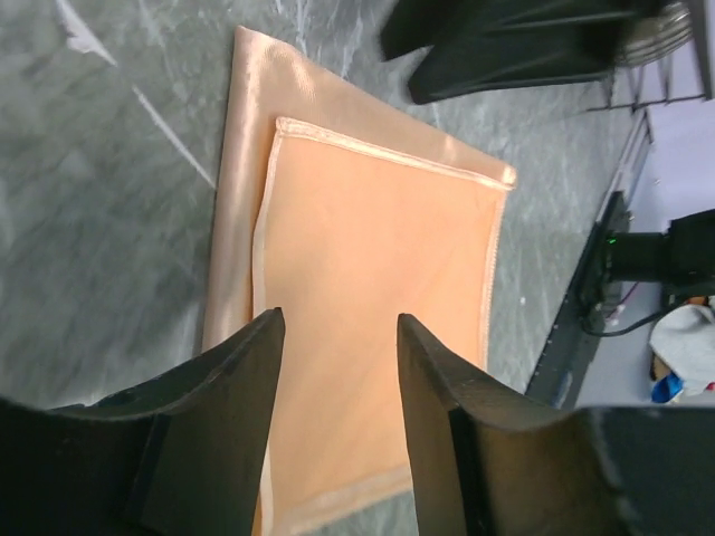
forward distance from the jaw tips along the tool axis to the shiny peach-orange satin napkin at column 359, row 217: 10.9 centimeters
